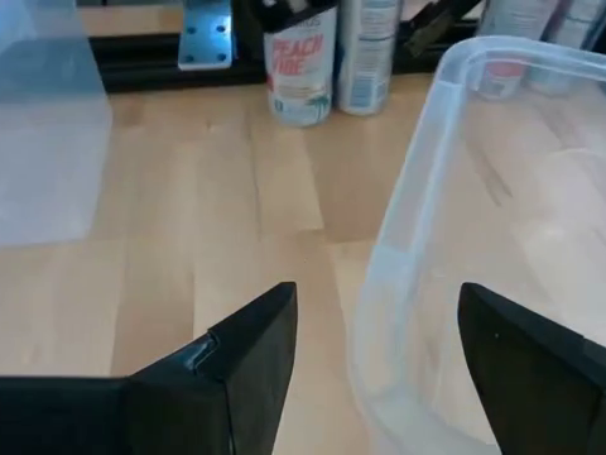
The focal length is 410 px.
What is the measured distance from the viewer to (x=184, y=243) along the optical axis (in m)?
0.296

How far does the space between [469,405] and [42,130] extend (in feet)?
0.939

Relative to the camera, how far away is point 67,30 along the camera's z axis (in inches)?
10.98

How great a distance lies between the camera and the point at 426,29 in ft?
1.304

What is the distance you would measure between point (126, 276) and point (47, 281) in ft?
0.164

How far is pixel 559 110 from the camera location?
1.317 feet

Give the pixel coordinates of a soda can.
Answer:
(301, 78)

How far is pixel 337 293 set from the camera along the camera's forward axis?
0.892 feet

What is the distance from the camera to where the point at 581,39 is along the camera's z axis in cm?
37.0

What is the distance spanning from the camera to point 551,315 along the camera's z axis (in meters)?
0.262

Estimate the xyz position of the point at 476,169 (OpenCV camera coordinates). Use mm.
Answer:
(150, -50, 344)

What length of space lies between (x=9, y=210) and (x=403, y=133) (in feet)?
1.000

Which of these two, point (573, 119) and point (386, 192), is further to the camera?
point (573, 119)

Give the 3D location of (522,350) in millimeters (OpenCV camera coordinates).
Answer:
(39, 22, 71)

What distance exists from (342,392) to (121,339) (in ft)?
0.448

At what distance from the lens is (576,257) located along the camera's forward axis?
290 millimetres

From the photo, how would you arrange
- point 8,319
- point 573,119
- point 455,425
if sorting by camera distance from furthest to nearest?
point 573,119 → point 8,319 → point 455,425

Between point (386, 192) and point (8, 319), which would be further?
point (386, 192)
